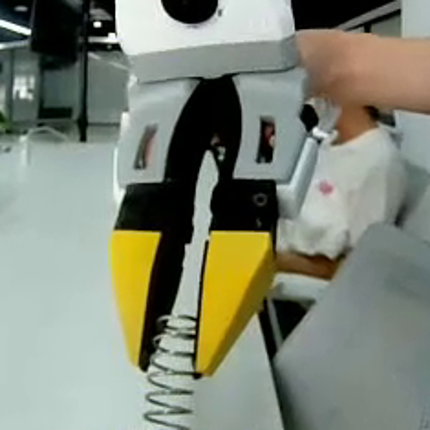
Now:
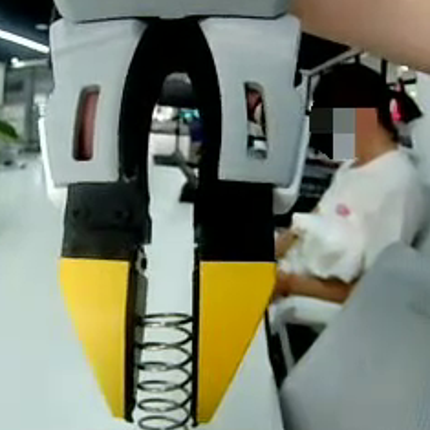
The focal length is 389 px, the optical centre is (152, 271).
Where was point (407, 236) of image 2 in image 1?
[390, 214]
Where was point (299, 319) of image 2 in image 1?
[286, 295]
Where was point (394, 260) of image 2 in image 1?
[379, 239]
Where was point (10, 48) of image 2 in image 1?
out of view
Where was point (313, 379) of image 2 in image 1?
[303, 354]
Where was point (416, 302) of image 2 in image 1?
[401, 281]
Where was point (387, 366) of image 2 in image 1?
[374, 341]
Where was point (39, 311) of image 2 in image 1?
[34, 294]
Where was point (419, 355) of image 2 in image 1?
[405, 331]
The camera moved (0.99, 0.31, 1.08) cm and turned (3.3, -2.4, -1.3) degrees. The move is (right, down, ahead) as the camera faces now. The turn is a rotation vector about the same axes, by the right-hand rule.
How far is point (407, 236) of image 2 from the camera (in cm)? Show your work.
Match in image 1: (390, 214)
Lens distortion: too large to triangulate
Estimated depth: about 78.8 cm
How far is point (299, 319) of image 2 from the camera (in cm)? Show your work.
Match in image 1: (286, 295)
Lens distortion: too large to triangulate
Estimated depth: about 83.1 cm
